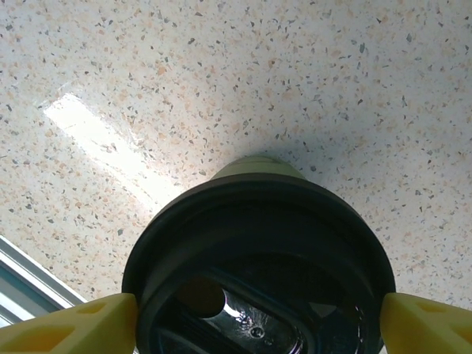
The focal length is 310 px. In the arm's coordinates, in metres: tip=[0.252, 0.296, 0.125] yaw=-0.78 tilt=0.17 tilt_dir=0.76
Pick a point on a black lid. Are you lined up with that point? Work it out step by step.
Black lid: at (258, 261)
Spot straight below the gripper: (259, 308)
Error right in the image: about -0.001 m
Error up in the image: about 0.019 m
Image right, in the arm's axes = (cos(yaw), sin(yaw)) = (cos(-0.78), sin(-0.78)) = (0.711, -0.703)
Image up, in the arm's axes = (-sin(yaw), cos(yaw)) = (0.703, 0.711)
Move = error right * image right + error up * image up = -0.001 * (0.711, -0.703) + 0.019 * (0.703, 0.711) = (0.013, 0.014) m
New position = tip + move = (0.252, 0.296) + (0.013, 0.014) = (0.265, 0.310) m
Length of the move = sqrt(0.013^2 + 0.014^2) = 0.019 m
Lined up (within 0.02 m)? 0.019 < 0.02, so yes
